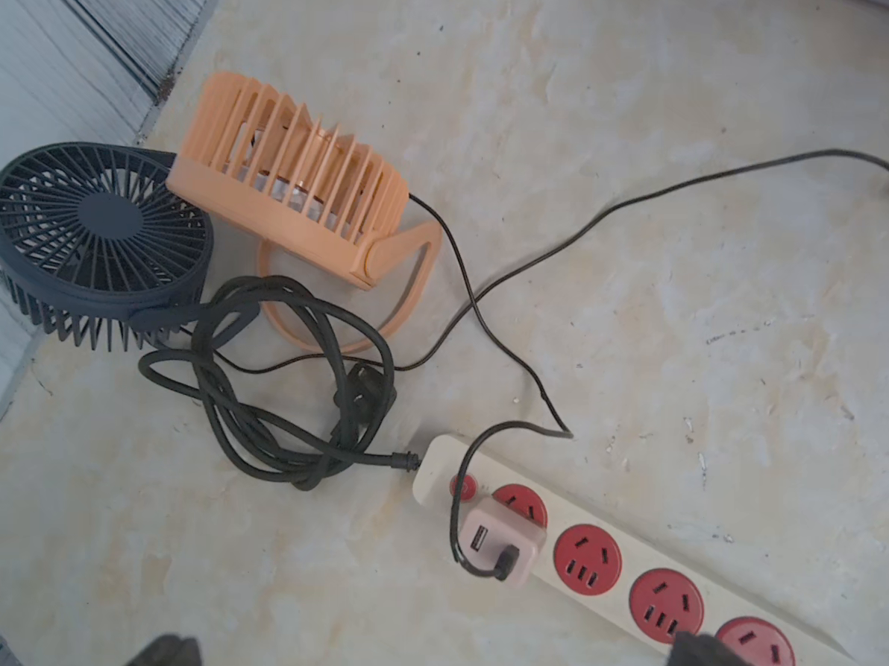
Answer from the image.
claw alignment to the orange desk fan at (297,179): Left by 5.9 cm, up by 5.4 cm.
claw alignment to the navy fan at (103,240): Left by 19.9 cm, up by 1.2 cm.
claw tip to the pink adapter distance: 16.6 cm.
the cream power strip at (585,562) lateral offset relative to the gripper: Right by 9.4 cm.
TCP approach distance the orange desk fan at (297,179): 19.6 cm.
